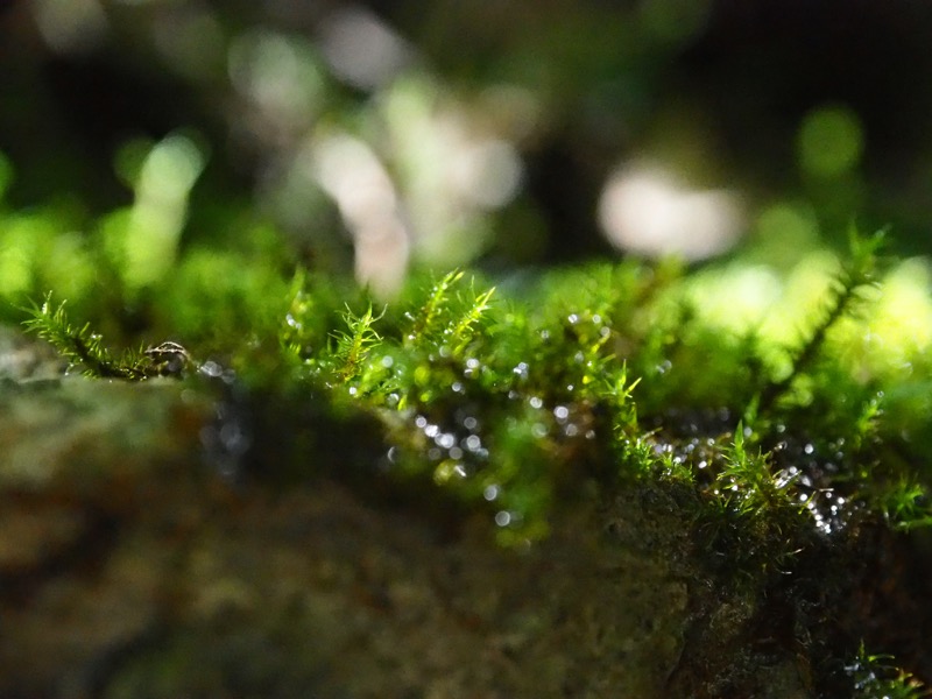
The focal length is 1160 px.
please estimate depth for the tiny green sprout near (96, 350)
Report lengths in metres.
About 0.106m
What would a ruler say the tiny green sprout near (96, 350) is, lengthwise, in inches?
About 0.6in
